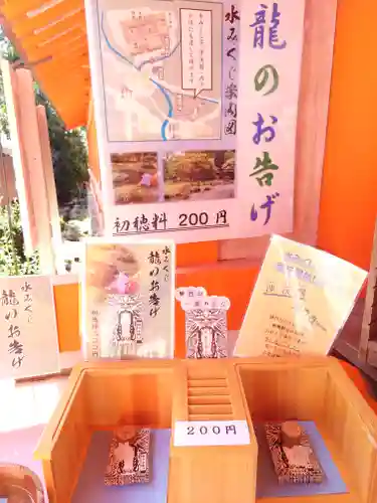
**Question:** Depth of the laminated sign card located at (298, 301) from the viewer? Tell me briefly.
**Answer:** The camera is 1.5 meters from the laminated sign card located at (298, 301).

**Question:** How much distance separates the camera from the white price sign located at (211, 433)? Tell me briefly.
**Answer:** The camera is 1.3 meters from the white price sign located at (211, 433).

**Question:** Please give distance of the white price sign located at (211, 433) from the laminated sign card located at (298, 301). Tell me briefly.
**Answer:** Just about 0.4 meters.

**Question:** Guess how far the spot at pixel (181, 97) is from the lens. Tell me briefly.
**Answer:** About 1.6 meters.

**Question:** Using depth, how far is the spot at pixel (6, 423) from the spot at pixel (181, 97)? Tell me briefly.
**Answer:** It comes to 0.9 meters.

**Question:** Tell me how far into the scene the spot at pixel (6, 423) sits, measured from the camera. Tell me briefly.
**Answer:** That's 1.6 meters.

